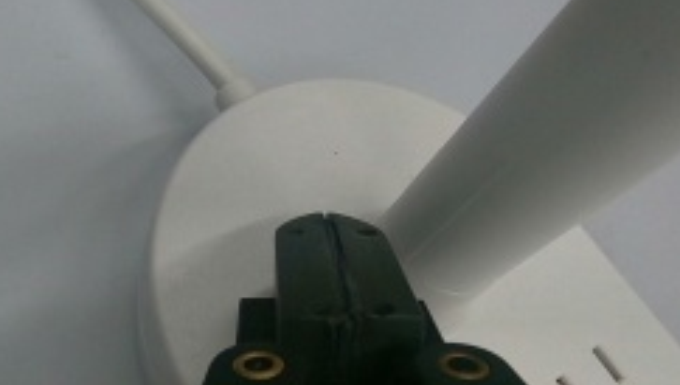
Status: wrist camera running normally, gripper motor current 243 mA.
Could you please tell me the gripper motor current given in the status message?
The gripper motor current is 243 mA.
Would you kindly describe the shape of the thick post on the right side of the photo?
It is shaped like a long cylinder.
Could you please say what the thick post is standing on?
A pale base with slots
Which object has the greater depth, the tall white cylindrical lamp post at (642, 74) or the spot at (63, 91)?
The spot at (63, 91).
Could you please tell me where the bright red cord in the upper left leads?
The cord is white, not red; it leads to the white base.
